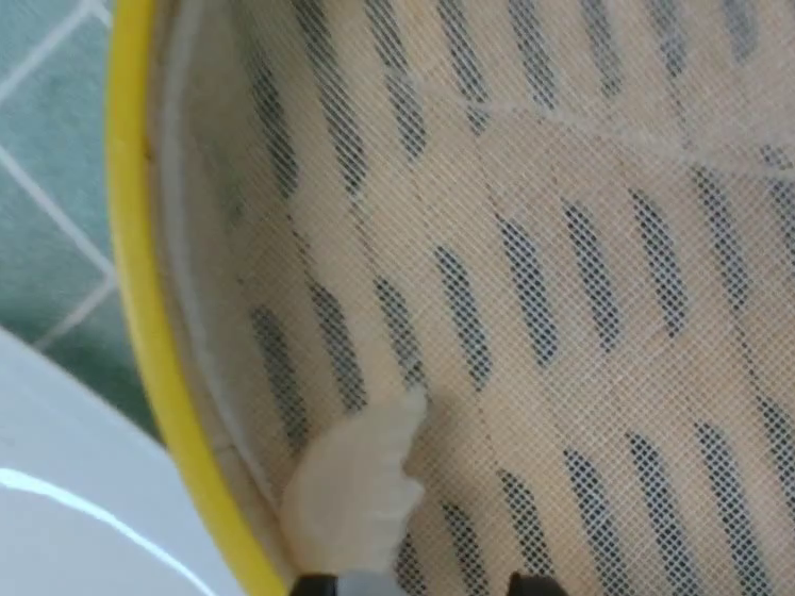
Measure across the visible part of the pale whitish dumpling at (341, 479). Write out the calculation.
Real span ≈ 2.5 cm
Endpoints: (291, 477), (419, 483)
Span in the image = √((419 - 291)² + (483 - 477)²) = 128 px
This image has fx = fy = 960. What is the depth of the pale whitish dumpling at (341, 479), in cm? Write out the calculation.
Distance from the camera = focal length · real span / span in the image = 960 · 2.5 / 128 = 18.8 cm
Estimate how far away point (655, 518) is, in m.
0.197
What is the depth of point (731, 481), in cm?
19.7
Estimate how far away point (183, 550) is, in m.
0.200
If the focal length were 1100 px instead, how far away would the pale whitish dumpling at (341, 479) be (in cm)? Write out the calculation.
Distance from the camera = focal length · real span / span in the image = 1100 · 2.5 / 128 = 21.5 cm
